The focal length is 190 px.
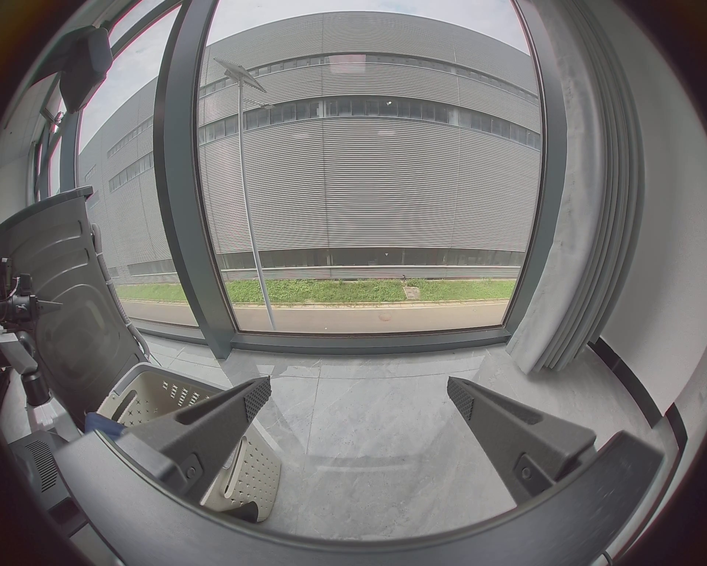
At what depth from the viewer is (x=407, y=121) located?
52.0 cm

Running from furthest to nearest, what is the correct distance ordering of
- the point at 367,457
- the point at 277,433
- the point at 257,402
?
the point at 277,433
the point at 367,457
the point at 257,402

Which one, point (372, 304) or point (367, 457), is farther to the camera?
point (372, 304)

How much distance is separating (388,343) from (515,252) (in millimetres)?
736

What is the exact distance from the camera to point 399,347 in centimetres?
83.3

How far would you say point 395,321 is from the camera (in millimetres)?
882

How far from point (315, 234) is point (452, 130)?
25.13 inches

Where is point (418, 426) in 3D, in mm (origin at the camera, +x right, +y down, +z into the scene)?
(213, 482, 530)

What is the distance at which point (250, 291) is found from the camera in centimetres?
81.0

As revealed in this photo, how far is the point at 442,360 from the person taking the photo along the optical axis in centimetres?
79.2

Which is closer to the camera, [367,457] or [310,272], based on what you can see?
[367,457]

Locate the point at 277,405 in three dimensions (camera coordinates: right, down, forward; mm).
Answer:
(-282, 453, 605)

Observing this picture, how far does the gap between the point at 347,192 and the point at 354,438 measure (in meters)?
0.823

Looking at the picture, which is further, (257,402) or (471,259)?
(471,259)

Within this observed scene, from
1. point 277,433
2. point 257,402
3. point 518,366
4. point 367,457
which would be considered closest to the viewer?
point 257,402

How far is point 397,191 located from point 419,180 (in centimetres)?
8.9

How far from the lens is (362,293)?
0.814m

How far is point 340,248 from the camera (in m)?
0.726

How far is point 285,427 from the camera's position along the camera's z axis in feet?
1.741

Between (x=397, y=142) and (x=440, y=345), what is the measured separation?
861 millimetres

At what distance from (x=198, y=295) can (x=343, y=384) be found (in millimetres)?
679

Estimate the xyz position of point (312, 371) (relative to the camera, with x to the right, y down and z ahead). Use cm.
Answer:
(-17.4, 37.8, 75.8)

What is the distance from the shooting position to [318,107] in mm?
497
